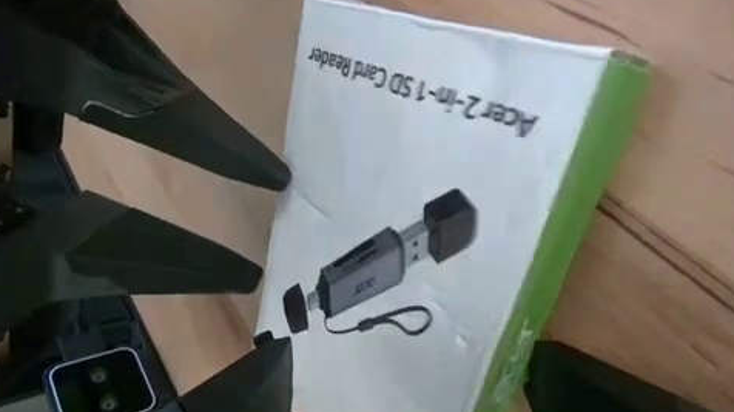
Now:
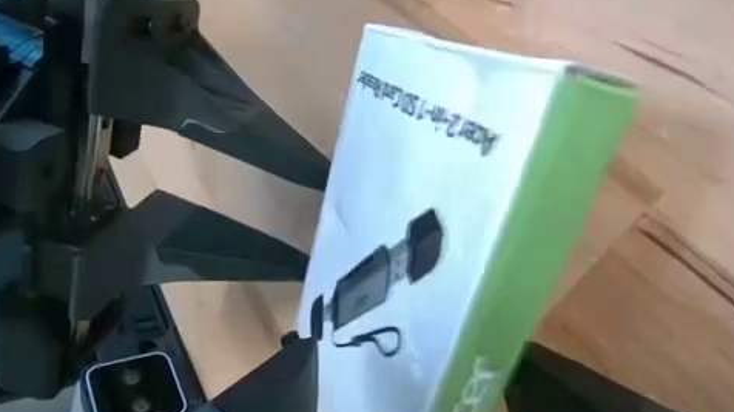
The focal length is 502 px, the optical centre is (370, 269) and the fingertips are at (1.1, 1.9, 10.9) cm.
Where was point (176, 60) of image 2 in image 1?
[76, 33]
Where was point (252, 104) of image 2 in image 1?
[175, 85]
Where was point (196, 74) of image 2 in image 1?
[104, 50]
